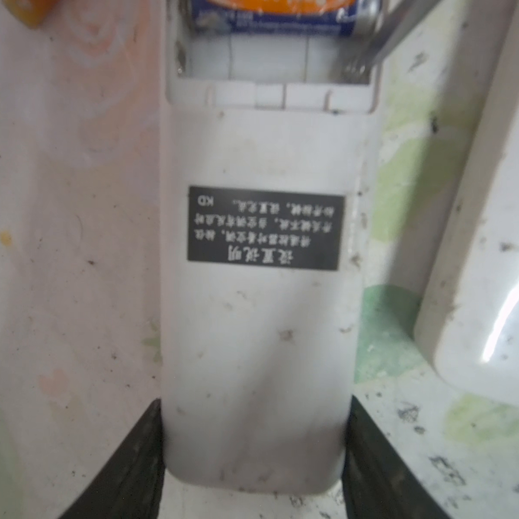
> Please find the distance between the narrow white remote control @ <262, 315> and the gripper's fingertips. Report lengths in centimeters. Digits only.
4.1
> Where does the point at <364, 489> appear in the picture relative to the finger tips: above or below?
below
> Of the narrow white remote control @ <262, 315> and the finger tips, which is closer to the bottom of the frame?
the finger tips
